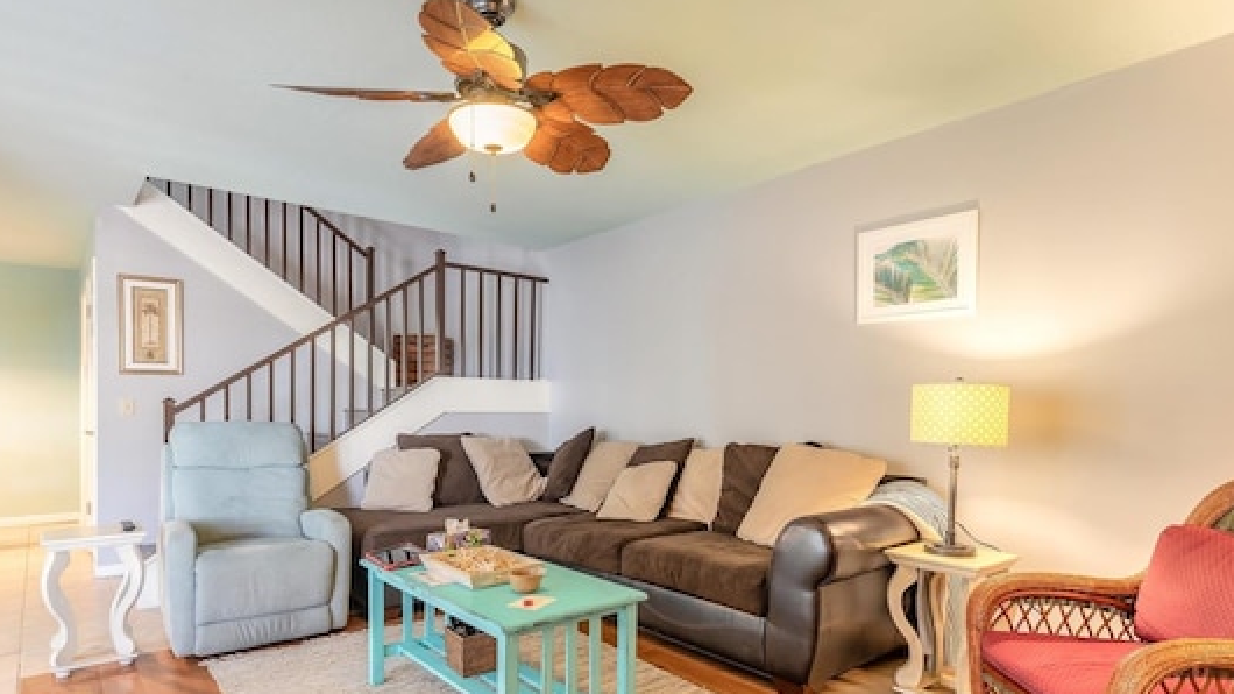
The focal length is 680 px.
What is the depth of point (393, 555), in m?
2.867
